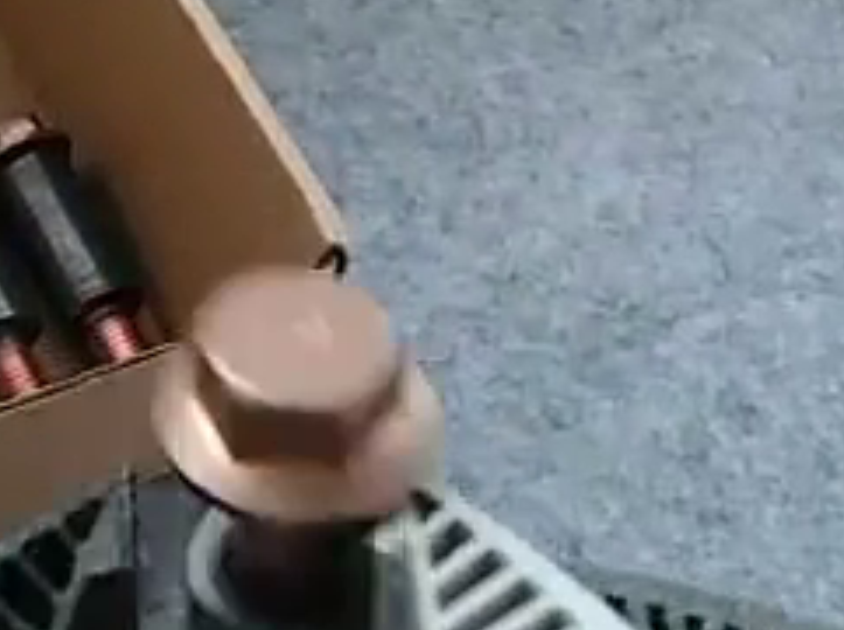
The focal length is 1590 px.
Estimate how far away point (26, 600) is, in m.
0.114
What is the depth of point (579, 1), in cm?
37.4
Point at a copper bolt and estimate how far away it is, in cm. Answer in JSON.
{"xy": [295, 407], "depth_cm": 10.6}
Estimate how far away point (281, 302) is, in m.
0.112
